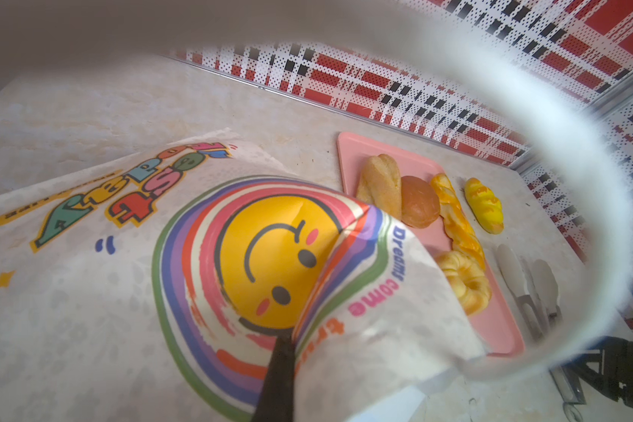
Q: In terms of depth, which comes first from the camera: the yellow loaf at pixel <486, 205> or the yellow bread at pixel <468, 281>? Answer in a sentence.
A: It's the yellow bread.
Q: From this vantage point, how far off is the pink tray at pixel <493, 322>? Tell me briefly.
A: 0.39 m, roughly.
Q: Let me know the length of the yellow loaf at pixel <486, 205>. Tell me briefly.
A: Looks like 0.12 m.
Q: Could you estimate how far the round brown bun at pixel <420, 200> is from the camera? Tell me briefly.
A: 0.43 m from the camera.
